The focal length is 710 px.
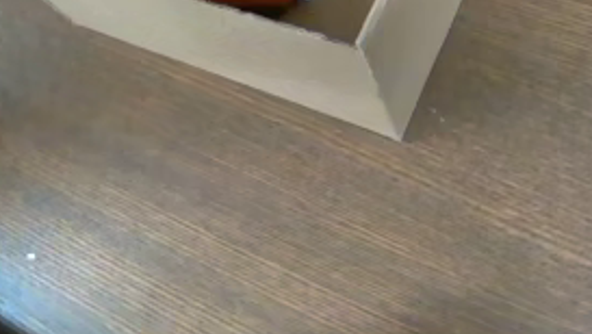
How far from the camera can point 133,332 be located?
0.33m

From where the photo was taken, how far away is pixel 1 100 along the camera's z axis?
37.9 centimetres

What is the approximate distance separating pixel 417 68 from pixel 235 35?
8.0 cm

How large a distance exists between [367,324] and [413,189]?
0.06 meters

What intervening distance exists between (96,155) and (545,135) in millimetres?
214

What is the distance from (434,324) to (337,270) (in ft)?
0.15

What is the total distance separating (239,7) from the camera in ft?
1.10

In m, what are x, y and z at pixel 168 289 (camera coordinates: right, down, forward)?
(-0.059, 0.056, 0.327)

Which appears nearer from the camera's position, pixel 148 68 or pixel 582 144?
pixel 582 144

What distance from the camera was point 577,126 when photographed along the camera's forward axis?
0.976 feet

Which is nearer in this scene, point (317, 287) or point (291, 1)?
point (317, 287)

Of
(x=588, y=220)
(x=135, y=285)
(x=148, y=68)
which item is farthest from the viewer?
(x=148, y=68)

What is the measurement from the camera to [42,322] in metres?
0.34

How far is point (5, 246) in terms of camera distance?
35.6 centimetres

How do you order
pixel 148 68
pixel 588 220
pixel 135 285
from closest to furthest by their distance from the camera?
pixel 588 220 → pixel 135 285 → pixel 148 68

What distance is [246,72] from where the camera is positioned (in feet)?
1.04

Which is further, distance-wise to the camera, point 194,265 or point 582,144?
point 194,265

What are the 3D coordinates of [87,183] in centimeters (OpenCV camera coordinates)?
(-10.5, 0.8, 35.2)

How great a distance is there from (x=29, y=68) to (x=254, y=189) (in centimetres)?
15.2

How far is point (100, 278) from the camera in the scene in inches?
13.29

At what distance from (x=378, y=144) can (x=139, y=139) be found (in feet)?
0.39

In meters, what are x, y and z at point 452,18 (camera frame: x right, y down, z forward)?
(0.071, -0.068, 0.320)

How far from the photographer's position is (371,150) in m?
0.32
